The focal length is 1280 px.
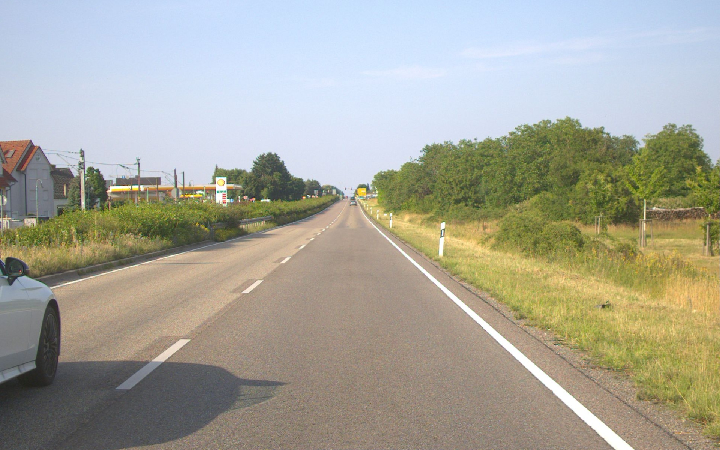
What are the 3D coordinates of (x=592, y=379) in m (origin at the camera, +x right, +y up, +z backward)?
(2.13, -1.44, -11.66)

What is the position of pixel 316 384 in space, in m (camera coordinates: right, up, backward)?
(-0.35, -1.40, -11.06)

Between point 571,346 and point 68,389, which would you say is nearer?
point 68,389

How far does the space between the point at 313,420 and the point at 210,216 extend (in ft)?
151

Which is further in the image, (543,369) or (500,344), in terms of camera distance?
(500,344)

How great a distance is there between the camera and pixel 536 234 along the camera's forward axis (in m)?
49.1

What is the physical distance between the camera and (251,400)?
1023 cm

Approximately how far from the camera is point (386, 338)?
49.2ft

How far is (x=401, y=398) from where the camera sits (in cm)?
1043

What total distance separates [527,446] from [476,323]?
882 centimetres

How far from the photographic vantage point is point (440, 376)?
11.7 m

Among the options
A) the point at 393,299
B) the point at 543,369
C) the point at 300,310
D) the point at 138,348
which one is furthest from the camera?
the point at 393,299

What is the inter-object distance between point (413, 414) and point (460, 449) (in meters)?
1.40

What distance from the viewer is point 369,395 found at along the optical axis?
34.3ft

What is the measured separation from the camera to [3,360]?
9049mm

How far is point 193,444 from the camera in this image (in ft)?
27.2

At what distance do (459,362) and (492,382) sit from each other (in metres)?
1.48

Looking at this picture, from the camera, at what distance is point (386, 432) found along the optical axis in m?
8.79

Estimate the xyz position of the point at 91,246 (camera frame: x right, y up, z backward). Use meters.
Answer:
(-6.30, -0.62, -30.45)

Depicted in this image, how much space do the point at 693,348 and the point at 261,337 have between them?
4888mm

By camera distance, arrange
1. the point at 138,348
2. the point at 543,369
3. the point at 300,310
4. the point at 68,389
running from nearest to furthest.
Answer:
the point at 68,389 < the point at 543,369 < the point at 138,348 < the point at 300,310

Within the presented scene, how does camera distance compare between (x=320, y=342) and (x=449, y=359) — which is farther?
(x=320, y=342)

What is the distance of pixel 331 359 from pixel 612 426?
14.2 ft
